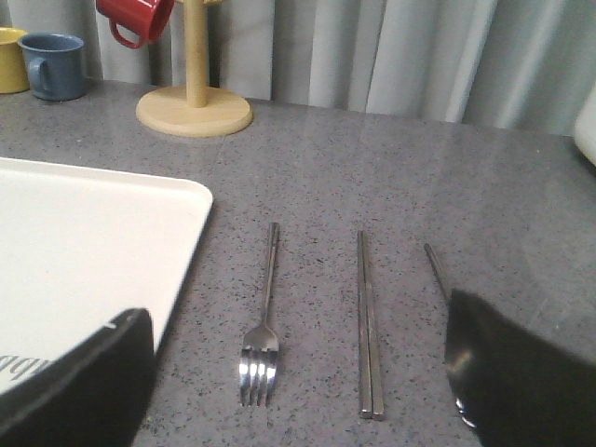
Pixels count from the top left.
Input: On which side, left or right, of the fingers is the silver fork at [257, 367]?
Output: Left, as far as I can tell.
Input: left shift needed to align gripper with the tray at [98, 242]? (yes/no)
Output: Yes
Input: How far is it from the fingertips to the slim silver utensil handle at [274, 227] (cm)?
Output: About 30.8 cm from the slim silver utensil handle at [274, 227].
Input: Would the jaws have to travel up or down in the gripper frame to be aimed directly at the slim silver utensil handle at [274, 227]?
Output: To aim directly at the slim silver utensil handle at [274, 227], the end effector must shift, in its own frame, down.
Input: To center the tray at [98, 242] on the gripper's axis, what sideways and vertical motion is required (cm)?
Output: In the gripper frame, pointing the fingers straight at the tray at [98, 242] calls for a shift of 16.7 cm left and 8.6 cm down.
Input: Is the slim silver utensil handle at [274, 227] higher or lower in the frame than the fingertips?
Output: In the frame, the slim silver utensil handle at [274, 227] appears higher than the fingertips.
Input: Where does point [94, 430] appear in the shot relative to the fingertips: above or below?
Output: Point [94, 430] appears below the fingertips in the shot.
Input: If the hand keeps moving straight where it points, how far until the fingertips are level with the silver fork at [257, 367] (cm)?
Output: About 14.4 cm, forward only.
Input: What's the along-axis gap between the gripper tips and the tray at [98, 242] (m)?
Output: 0.249 m forward.
